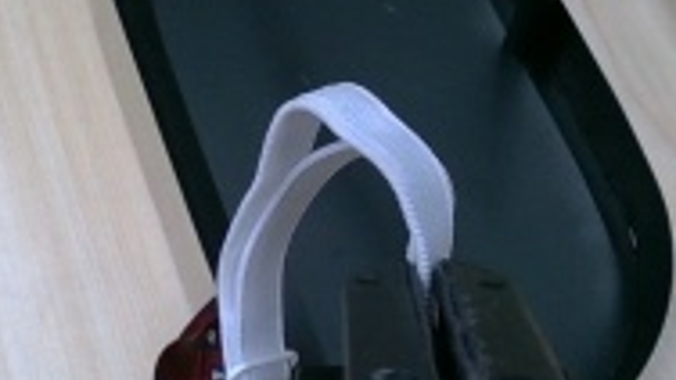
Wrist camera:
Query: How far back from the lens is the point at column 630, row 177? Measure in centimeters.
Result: About 28.5 cm.
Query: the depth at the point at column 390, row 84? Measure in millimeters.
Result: Approximately 314 mm.
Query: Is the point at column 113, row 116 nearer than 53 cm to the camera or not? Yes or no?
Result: yes
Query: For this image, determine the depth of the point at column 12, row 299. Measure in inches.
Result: Roughly 11.0 in.
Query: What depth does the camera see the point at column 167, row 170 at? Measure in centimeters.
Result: Its depth is about 30.0 cm.
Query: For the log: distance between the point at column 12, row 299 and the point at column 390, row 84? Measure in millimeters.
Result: Roughly 164 mm.
